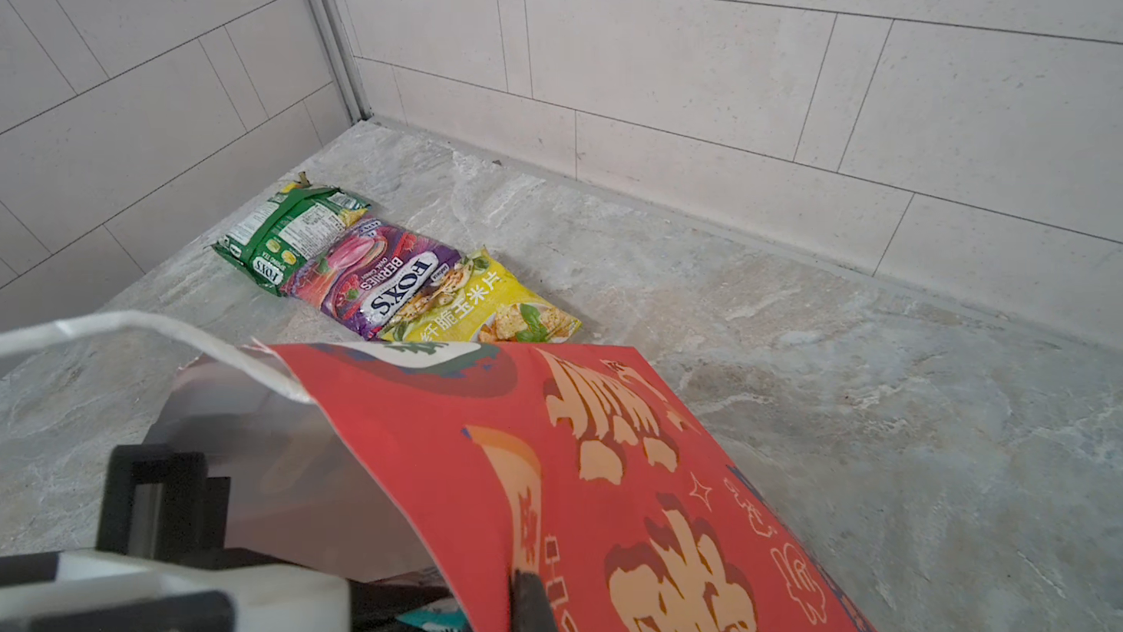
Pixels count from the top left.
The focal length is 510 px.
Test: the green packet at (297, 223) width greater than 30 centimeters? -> No
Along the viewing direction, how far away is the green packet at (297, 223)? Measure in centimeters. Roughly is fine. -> 61 centimeters
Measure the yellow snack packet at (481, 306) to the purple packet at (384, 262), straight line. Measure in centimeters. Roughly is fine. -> 14 centimeters
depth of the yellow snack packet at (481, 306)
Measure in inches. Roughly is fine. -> 19 inches
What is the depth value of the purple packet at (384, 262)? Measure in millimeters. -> 562 millimeters
